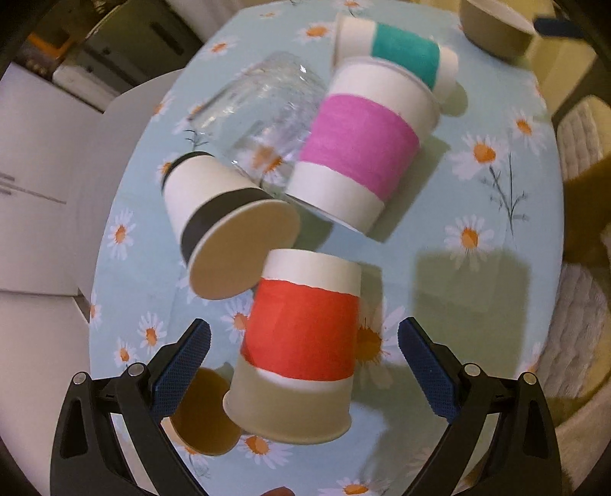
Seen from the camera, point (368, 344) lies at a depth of 144 millimetres.
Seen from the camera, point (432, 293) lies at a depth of 137 millimetres.
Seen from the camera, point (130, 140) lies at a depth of 310 millimetres.
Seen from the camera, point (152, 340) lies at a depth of 192 millimetres.
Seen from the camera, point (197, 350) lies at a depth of 92 millimetres.
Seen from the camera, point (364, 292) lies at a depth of 149 millimetres.
